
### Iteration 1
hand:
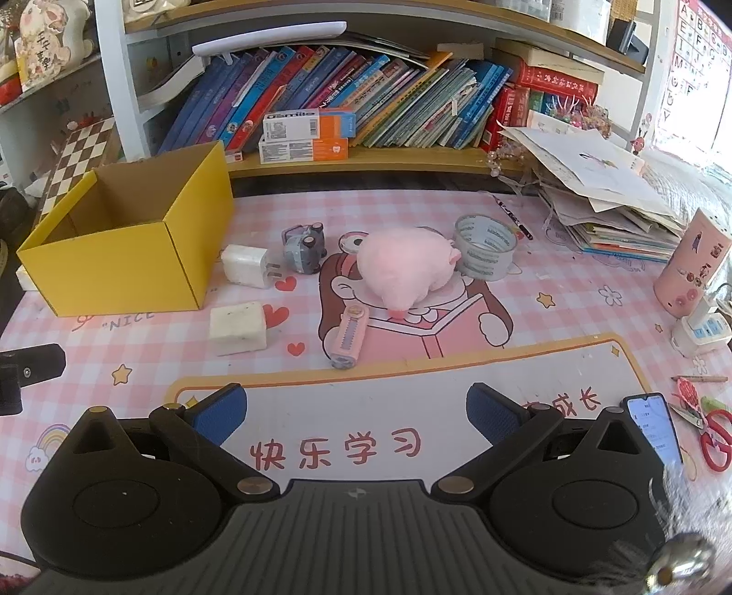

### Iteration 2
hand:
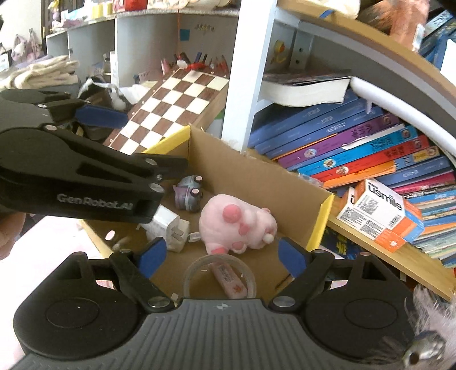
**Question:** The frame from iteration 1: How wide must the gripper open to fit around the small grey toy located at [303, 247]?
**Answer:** Around 50 mm

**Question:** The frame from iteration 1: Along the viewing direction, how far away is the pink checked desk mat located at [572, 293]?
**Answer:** Around 385 mm

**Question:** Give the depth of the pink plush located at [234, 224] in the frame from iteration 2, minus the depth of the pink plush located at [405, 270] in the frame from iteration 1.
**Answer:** -57 mm

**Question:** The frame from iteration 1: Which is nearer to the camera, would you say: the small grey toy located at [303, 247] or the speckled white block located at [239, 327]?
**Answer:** The speckled white block

